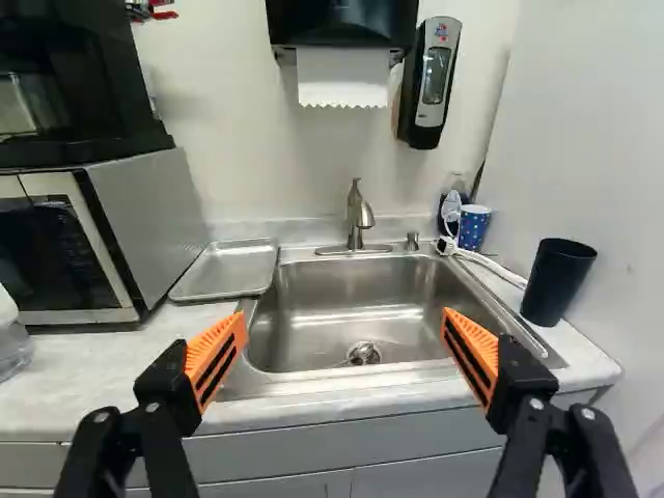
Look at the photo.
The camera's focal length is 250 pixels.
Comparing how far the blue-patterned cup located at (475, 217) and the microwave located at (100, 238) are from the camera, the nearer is the microwave.
